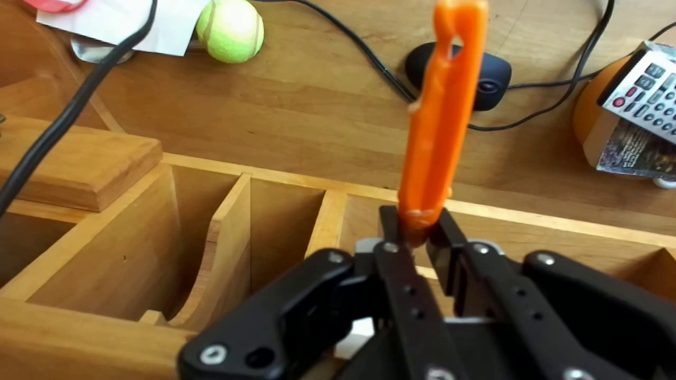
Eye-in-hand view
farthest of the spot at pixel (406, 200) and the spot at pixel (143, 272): the spot at pixel (143, 272)
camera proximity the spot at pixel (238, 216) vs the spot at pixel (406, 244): the spot at pixel (406, 244)
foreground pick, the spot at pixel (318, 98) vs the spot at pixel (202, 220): the spot at pixel (202, 220)
